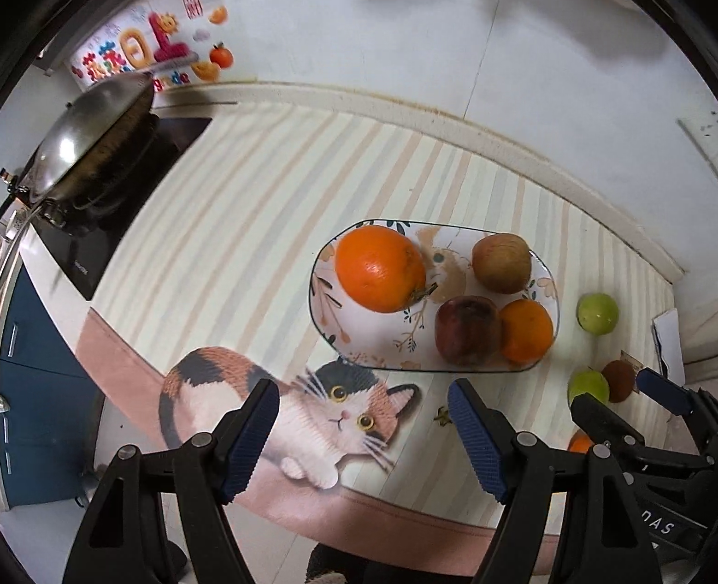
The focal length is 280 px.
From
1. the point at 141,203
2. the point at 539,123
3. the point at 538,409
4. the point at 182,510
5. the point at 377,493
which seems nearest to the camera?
the point at 182,510

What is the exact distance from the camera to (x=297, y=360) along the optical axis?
279 mm

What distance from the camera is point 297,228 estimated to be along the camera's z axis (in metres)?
0.331

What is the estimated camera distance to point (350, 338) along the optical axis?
0.271 meters

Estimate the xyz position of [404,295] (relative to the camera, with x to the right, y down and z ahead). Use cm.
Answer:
(3.9, 0.3, 23.7)

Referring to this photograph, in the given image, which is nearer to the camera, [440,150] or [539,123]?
[539,123]

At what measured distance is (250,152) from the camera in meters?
0.380

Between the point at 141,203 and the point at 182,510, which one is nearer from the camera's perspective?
the point at 182,510

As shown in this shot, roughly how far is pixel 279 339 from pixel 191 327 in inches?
4.56

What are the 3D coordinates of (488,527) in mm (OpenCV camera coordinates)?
(146, 261, 208)

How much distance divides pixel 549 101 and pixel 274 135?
408mm

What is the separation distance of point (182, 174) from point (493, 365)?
518 millimetres

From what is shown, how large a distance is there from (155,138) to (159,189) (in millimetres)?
121

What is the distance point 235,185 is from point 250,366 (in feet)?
0.834

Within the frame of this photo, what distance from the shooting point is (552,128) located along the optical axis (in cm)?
27.3

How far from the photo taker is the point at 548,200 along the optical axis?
349 millimetres

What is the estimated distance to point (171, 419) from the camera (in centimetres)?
25.4

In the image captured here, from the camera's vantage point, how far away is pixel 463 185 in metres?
0.353

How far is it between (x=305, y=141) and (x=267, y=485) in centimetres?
45.5

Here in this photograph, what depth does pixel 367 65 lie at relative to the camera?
31.5 cm

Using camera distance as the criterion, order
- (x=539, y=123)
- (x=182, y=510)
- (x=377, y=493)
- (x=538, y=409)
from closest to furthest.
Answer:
1. (x=182, y=510)
2. (x=377, y=493)
3. (x=538, y=409)
4. (x=539, y=123)

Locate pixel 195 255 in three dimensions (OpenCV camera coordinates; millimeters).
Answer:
(-213, -50, 322)

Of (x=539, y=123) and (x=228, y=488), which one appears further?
(x=539, y=123)
